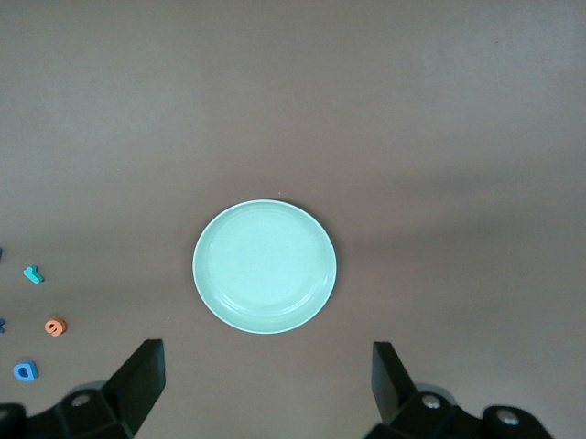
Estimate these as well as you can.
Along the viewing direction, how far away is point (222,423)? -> 58.1 centimetres
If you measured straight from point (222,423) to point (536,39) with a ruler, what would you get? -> 71.9 centimetres
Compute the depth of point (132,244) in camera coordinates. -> 50.4 centimetres
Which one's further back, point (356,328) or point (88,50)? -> point (356,328)
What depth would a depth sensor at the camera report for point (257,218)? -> 48.6 centimetres
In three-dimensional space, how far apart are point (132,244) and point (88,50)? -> 25.8 centimetres
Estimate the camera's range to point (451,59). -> 44.6 centimetres
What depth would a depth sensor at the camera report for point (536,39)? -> 44.1 centimetres
